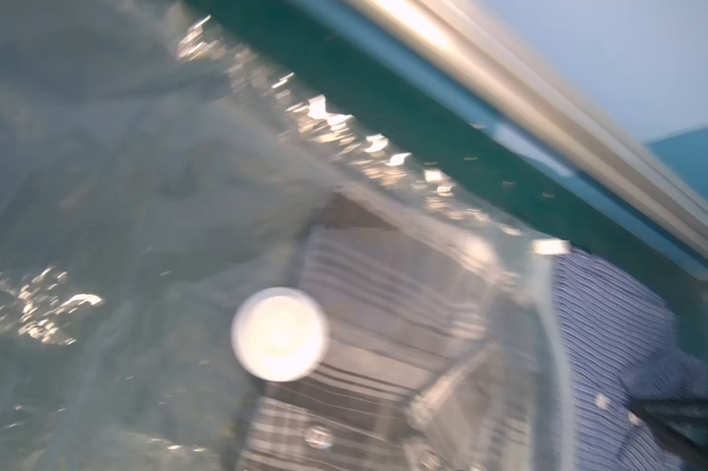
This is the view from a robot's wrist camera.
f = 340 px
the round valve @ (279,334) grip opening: 6.6 cm
